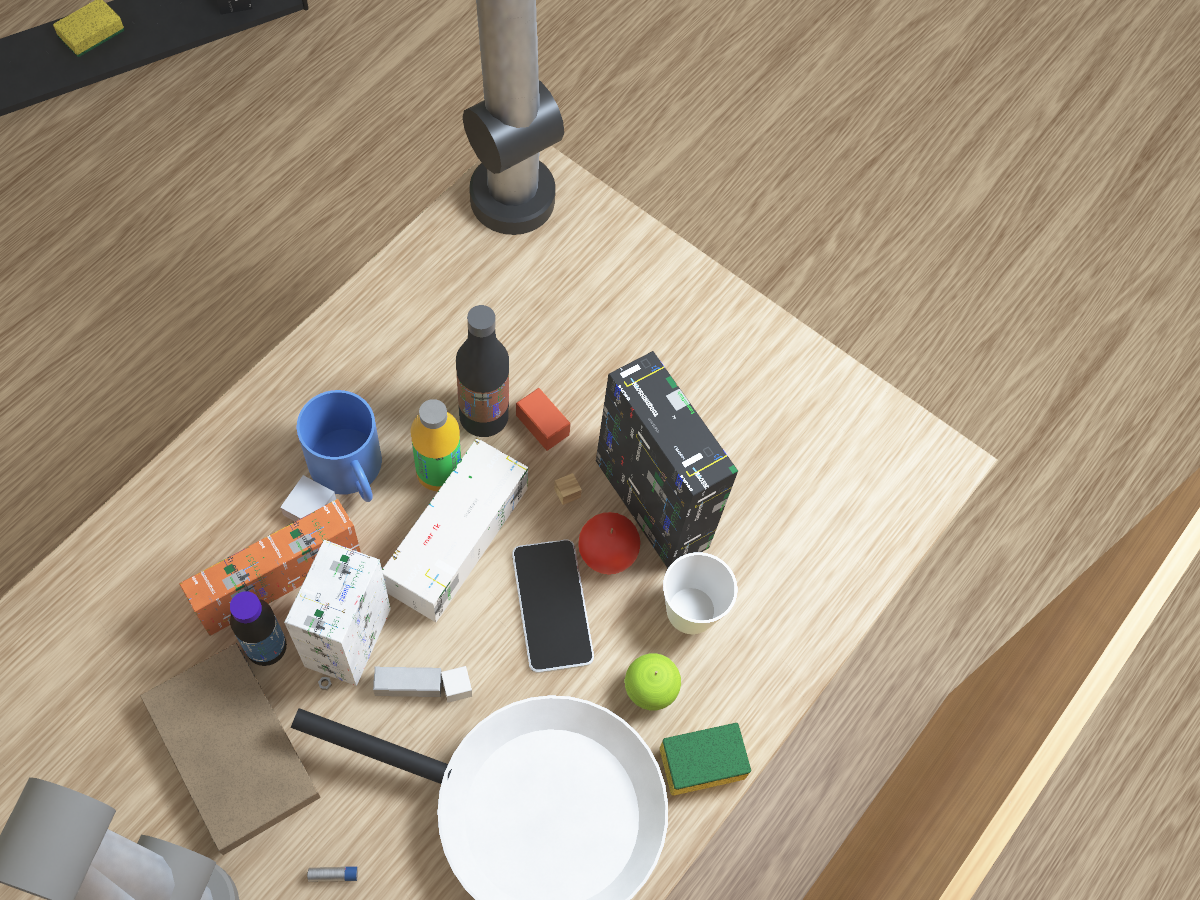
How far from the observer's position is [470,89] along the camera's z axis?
2766mm

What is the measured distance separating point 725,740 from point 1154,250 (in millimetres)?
1721

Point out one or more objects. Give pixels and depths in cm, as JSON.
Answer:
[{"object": "box", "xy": [267, 565], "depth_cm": 147.0}]

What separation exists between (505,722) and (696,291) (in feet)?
2.021

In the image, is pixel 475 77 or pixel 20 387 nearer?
pixel 20 387

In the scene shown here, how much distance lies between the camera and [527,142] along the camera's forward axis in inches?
64.14

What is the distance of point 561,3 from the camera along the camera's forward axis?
113.37 inches

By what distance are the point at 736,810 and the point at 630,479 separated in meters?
0.850

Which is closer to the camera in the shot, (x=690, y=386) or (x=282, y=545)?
(x=282, y=545)

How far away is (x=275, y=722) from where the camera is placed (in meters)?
1.456

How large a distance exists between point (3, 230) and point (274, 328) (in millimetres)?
555

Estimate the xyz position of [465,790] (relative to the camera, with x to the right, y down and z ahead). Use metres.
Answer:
(-0.143, 0.363, 1.455)

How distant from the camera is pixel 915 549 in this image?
5.315 ft

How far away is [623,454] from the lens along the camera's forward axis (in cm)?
153.1

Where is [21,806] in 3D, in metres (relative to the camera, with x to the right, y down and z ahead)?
(-0.469, 0.289, 1.105)

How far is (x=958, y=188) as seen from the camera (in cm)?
273.9

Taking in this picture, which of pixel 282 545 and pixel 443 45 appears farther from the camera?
pixel 443 45

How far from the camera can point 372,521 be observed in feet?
5.218
